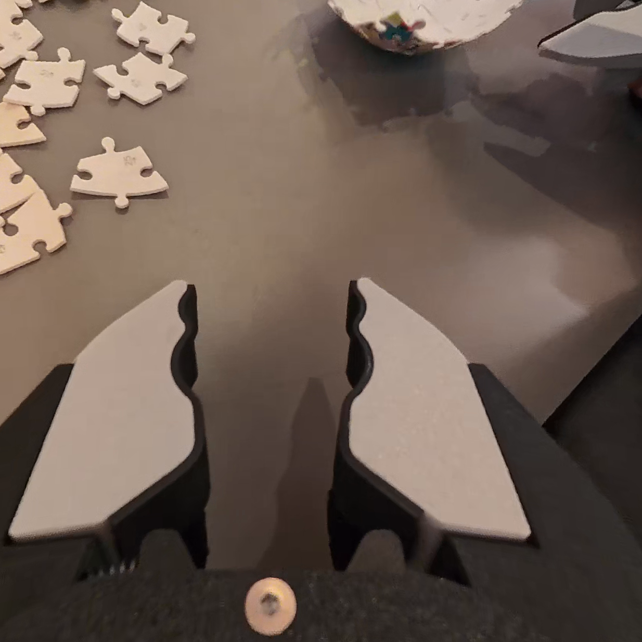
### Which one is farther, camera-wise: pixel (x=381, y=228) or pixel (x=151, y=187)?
Pixel (x=381, y=228).

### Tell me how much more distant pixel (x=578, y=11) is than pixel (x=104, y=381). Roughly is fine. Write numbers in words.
Seven inches.

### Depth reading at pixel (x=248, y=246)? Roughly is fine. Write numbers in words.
Seven inches.

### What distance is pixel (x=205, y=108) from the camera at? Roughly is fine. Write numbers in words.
Eight inches.

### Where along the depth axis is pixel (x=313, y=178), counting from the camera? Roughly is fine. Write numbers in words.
Eight inches.

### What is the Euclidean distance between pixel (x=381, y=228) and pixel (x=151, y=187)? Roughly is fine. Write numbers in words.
Four inches.

